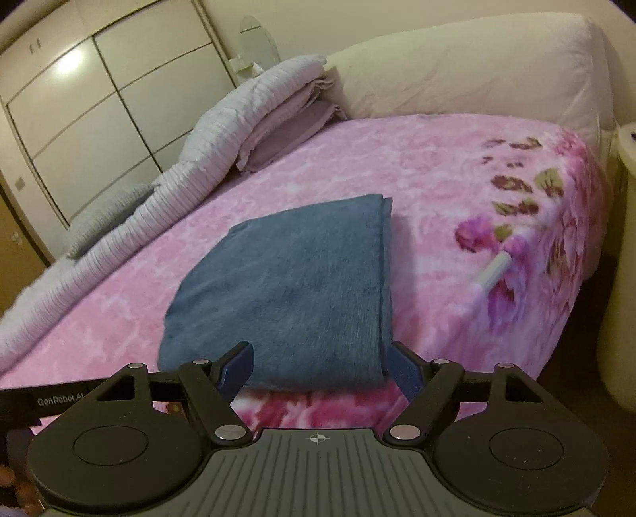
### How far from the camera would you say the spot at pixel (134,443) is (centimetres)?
4.6 centimetres

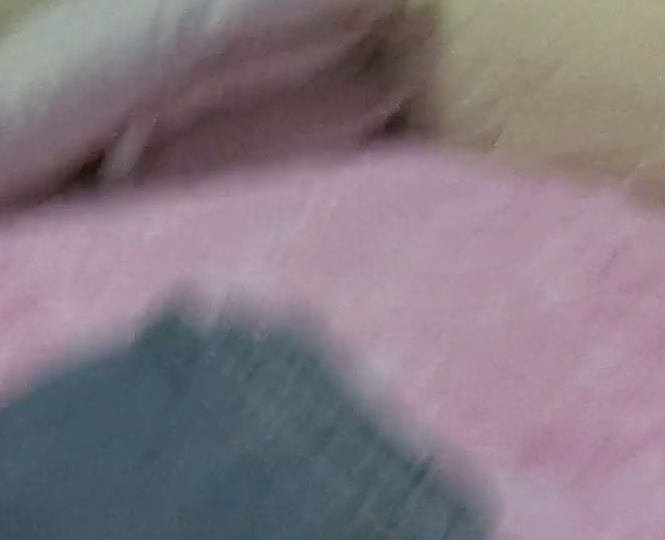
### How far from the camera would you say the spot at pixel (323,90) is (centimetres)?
99.5 centimetres

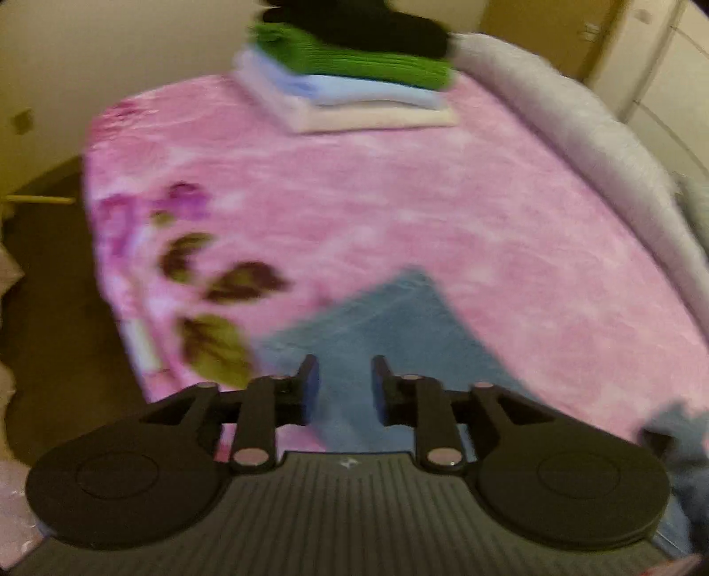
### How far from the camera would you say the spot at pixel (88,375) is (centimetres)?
67.8 centimetres

